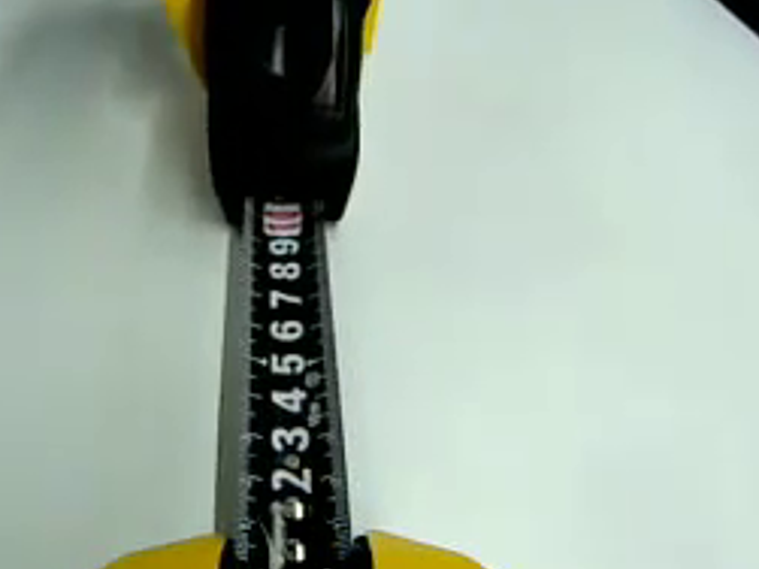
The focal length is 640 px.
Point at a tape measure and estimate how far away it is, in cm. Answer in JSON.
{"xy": [291, 537], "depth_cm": 11.5}
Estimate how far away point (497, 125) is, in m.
0.250
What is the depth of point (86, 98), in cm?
25.7
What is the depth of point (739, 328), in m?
0.175
